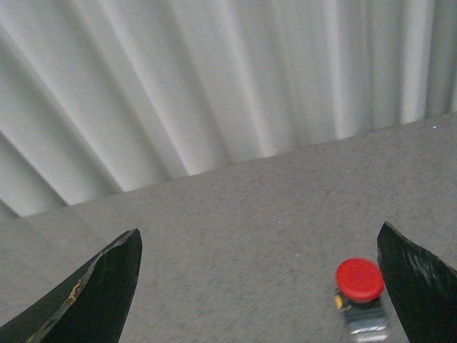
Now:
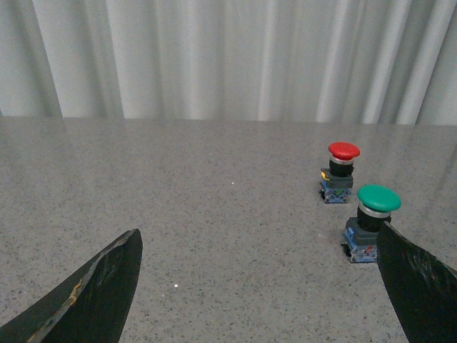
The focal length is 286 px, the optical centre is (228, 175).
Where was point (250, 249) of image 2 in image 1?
out of view
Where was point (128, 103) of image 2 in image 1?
[122, 178]
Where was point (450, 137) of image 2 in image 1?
out of view
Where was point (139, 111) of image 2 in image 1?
[137, 181]
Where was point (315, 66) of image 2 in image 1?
[319, 77]
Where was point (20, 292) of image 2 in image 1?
out of view
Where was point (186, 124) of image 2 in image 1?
[186, 188]
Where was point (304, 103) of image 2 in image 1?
[317, 122]
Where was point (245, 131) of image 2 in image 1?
[251, 185]
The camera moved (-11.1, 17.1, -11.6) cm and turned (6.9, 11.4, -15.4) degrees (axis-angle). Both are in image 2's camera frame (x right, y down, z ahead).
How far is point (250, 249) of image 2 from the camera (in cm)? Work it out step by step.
In image 1: out of view, so can't triangulate
Depth ≈ 30.5 cm
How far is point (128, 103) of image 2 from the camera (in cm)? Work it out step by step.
In image 1: (122, 178)
Lens distortion: small
Corrected for the turn = (122, 178) rotated by (-6.9, -11.4, 15.4) degrees = (50, 175)
Disparity in x = 50 − 128 = -78 px
Pixels from centre = 50 − 228 = -178 px
Depth = (focal length × move right − pixels from centre × move ahead) ÷ disparity = (286 × (-11.1) − (-178) × (-11.6)) ÷ (-78) = (-3174.6 − 2064.8) ÷ (-78) = -5239.4 ÷ (-78) = 67.2 cm
